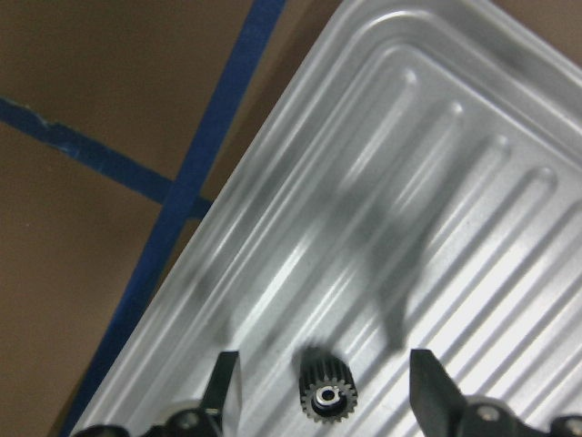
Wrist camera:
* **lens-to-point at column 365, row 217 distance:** 15.1 cm
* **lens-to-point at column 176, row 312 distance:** 16.1 cm
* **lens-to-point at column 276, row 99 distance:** 14.6 cm
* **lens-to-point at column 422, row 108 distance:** 14.2 cm
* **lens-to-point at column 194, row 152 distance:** 15.1 cm
